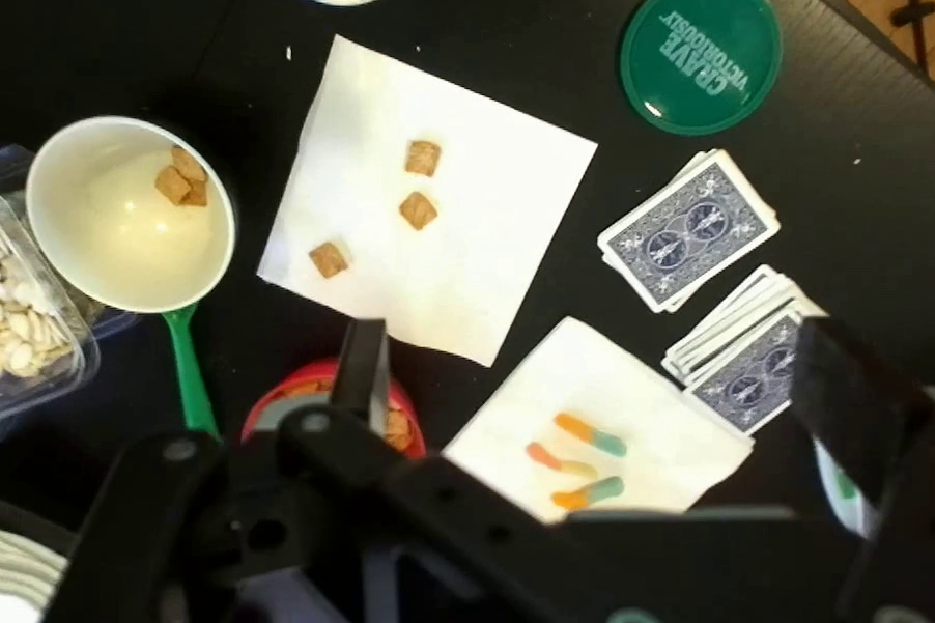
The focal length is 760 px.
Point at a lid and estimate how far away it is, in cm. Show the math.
Location: (701, 55)
Edges: (620, 54), (782, 54)
Apparent size = 782 - 620 = 162 px
True size ≈ 8.9 cm
Distance = focal length × true size / apparent size = 760 × 8.9 / 162 = 41.8 cm
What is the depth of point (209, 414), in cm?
54.3
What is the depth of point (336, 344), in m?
0.522
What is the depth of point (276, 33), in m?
0.444
